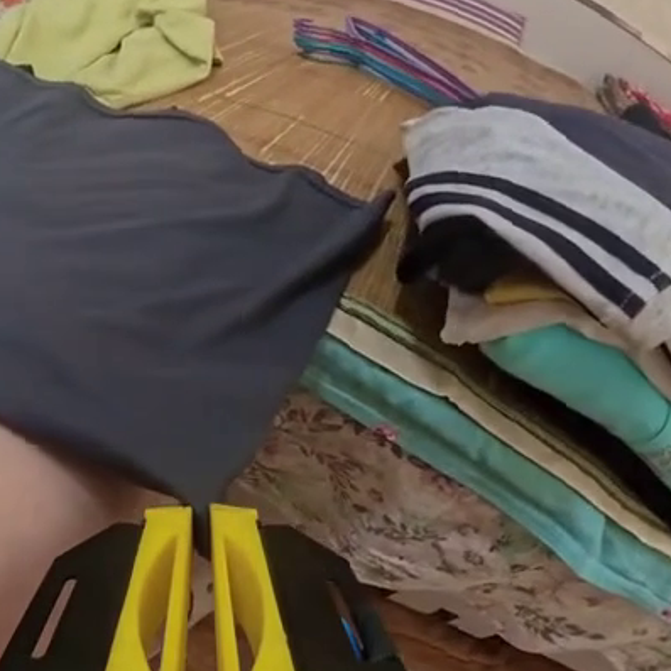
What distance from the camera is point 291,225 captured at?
37.4cm

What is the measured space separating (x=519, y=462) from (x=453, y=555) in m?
0.144

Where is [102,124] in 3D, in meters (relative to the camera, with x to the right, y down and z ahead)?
(-0.210, -0.228, 0.435)

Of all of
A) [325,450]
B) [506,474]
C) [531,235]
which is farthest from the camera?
[325,450]

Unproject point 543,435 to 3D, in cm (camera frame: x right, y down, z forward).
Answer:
(17.1, 6.8, 37.7)

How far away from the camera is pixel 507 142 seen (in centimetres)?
32.8

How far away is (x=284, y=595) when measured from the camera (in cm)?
7.9

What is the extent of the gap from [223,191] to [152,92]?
1.009 ft

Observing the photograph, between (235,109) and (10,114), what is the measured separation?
0.266 meters

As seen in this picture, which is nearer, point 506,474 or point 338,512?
point 506,474

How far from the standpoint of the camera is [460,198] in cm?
29.7

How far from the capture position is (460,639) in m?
0.799

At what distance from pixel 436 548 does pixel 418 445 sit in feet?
0.473

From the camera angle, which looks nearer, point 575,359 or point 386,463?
point 575,359

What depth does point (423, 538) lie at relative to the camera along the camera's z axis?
0.441m

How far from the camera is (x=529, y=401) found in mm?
385

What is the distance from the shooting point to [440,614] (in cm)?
78.1

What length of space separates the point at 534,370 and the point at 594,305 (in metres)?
0.081

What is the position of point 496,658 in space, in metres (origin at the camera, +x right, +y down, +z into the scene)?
(0.367, 0.594, 0.796)

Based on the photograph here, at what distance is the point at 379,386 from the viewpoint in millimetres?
356

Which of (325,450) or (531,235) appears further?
(325,450)

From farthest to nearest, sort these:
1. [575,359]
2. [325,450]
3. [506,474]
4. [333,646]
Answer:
[325,450] > [506,474] > [575,359] > [333,646]

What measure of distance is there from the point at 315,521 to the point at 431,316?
274mm
